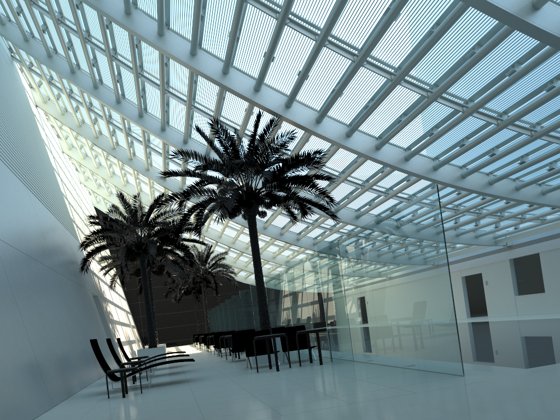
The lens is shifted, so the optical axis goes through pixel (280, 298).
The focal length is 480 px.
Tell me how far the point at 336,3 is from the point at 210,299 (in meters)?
35.3

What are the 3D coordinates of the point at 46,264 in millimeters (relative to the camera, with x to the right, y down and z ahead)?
(-6105, -898, 12480)

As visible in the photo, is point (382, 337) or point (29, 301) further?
point (29, 301)

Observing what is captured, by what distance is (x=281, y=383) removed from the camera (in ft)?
26.5

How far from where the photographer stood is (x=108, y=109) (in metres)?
20.5

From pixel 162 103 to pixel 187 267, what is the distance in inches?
599

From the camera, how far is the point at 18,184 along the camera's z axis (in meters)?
12.5

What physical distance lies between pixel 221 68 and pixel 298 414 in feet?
36.0

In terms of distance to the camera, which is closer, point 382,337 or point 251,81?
point 382,337

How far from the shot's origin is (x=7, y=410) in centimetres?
643

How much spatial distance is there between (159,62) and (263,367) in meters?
9.54

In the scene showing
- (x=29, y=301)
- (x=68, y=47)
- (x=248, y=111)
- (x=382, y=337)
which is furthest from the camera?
(x=68, y=47)

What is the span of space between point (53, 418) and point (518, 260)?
23.2 m

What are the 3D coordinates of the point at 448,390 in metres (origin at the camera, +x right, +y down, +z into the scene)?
(1.97, 1.07, 5.58)

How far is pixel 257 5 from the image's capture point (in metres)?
10.3

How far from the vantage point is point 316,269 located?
472 inches

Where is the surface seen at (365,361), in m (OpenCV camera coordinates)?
(1.73, 1.27, 9.63)

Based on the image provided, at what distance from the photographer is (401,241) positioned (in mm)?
7677

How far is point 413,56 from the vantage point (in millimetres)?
9964

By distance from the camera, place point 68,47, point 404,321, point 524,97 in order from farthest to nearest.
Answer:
point 68,47 → point 524,97 → point 404,321

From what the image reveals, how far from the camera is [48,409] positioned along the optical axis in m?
8.27

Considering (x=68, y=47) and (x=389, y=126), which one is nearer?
(x=389, y=126)

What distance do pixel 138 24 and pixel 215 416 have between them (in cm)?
1143
